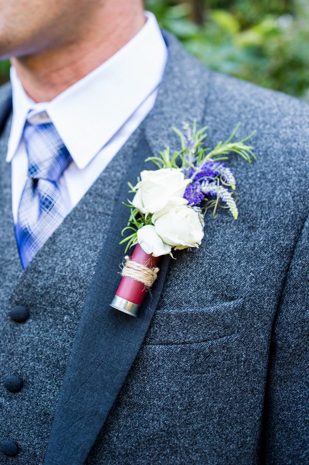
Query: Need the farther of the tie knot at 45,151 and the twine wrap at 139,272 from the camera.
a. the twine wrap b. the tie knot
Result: b
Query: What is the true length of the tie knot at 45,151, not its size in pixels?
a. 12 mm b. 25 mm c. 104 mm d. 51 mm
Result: d
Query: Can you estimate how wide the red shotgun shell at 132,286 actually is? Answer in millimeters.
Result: 20 mm.
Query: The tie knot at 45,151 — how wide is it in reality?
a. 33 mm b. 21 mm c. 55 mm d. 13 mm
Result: a
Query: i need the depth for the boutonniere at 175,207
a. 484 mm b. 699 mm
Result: a
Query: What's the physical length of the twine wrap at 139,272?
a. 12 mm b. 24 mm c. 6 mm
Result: b
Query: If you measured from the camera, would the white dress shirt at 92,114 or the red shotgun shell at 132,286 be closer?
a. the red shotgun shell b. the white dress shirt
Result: a
